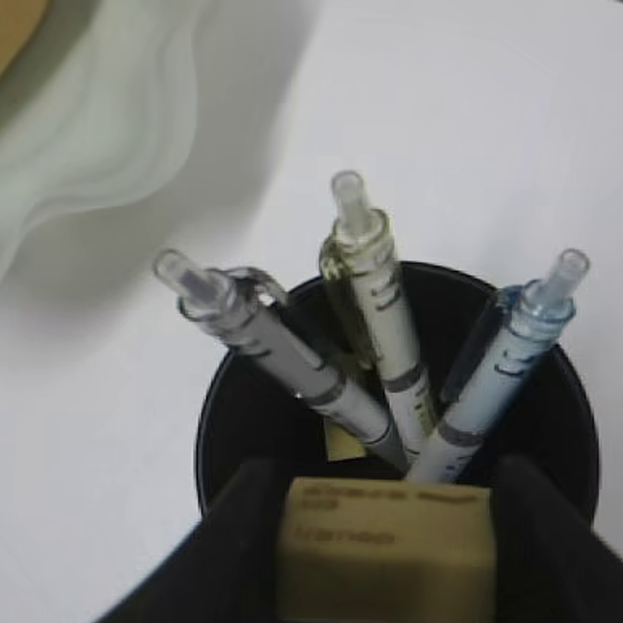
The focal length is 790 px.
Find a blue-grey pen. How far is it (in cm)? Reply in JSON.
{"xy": [543, 306], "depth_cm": 14.3}
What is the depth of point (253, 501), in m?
0.103
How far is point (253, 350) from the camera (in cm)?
15.2
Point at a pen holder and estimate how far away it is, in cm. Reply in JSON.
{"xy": [253, 419], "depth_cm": 18.6}
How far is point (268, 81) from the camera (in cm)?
27.2
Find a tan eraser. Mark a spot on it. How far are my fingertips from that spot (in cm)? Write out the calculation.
Where the fingertips would meet: pixel (390, 522), depth ≈ 12.1 cm
Tan eraser: pixel (379, 554), depth ≈ 10.4 cm
Ahead = object depth - fingertip depth = 10.4 - 12.1 = -1.7 cm
Right of the fingertips ≈ -0.1 cm
Down from the fingertips ≈ 0.1 cm
Total distance = √(ahead² + right² + down²) = √((-1.7)² + (-0.1)² + 0.1²) = 1.7 cm
